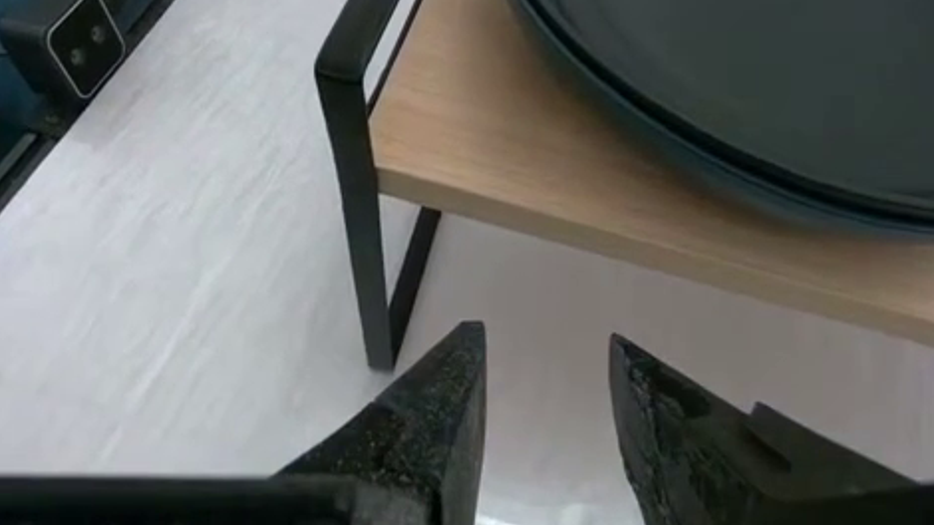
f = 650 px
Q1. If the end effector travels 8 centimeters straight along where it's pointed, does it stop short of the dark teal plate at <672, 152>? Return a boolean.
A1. False

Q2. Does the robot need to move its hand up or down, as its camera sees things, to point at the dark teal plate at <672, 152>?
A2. Up

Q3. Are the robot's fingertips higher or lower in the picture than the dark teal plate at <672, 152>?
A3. Lower

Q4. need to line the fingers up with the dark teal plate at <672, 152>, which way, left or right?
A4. Right

